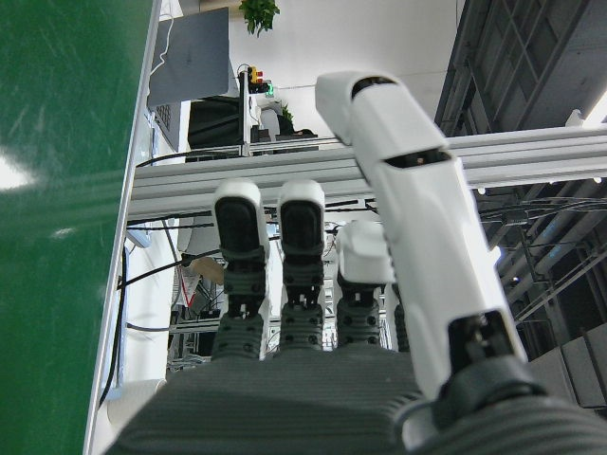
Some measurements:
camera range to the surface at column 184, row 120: 144.9 centimeters
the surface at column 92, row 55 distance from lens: 32.9 centimeters
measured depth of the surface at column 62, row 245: 27.1 centimeters
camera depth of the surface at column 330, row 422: 15.8 centimeters
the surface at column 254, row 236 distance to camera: 21.5 centimeters
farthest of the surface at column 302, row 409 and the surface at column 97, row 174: the surface at column 97, row 174
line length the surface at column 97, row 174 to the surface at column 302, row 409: 24.4 centimeters
